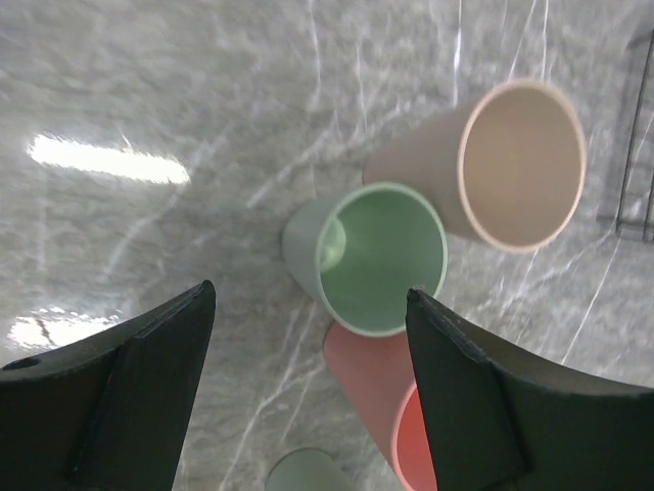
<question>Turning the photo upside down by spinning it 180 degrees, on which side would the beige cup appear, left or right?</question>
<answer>left</answer>
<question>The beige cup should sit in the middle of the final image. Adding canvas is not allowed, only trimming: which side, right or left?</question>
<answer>left</answer>
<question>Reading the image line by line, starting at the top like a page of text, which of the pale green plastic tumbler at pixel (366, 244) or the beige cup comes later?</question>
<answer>the pale green plastic tumbler</answer>
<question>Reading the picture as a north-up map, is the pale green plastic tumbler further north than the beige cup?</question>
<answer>no</answer>
